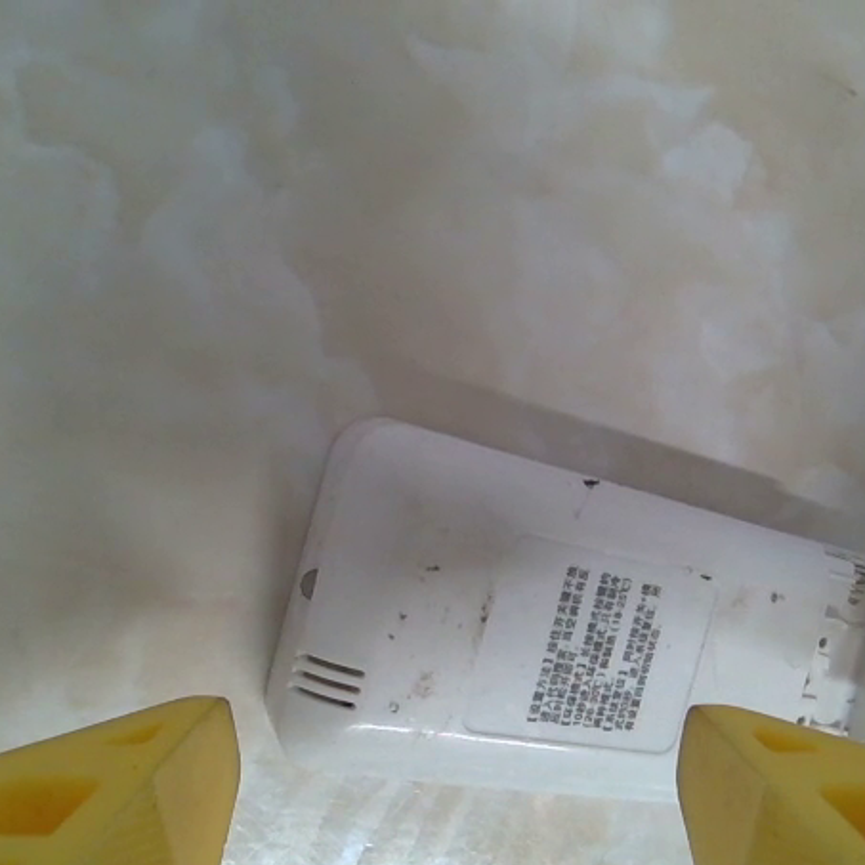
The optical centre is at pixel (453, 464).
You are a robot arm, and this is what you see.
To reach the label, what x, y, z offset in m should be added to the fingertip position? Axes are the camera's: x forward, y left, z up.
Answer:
[0.026, -0.022, 0.004]
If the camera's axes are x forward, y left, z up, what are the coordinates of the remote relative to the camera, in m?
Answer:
[0.109, 0.006, -0.019]
